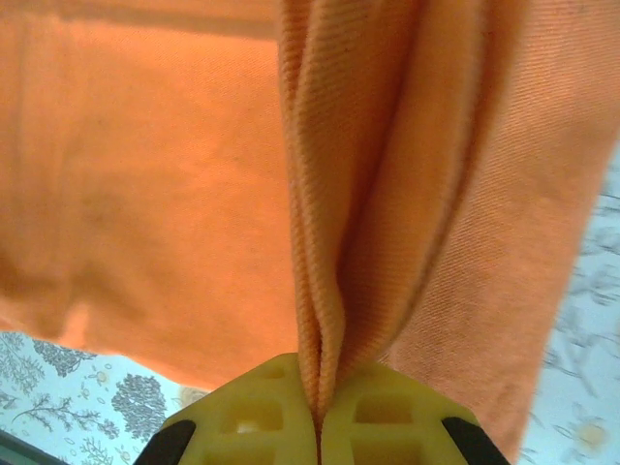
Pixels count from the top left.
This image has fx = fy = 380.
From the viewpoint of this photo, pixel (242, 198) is 0.251 m away.
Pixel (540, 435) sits 0.214 m from the camera.
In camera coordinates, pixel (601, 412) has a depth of 0.203 m.
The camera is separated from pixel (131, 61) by 0.263 m.
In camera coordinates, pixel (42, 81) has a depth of 0.291 m.
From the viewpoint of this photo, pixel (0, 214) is 0.321 m away.
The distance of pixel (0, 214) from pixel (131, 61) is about 0.185 m.
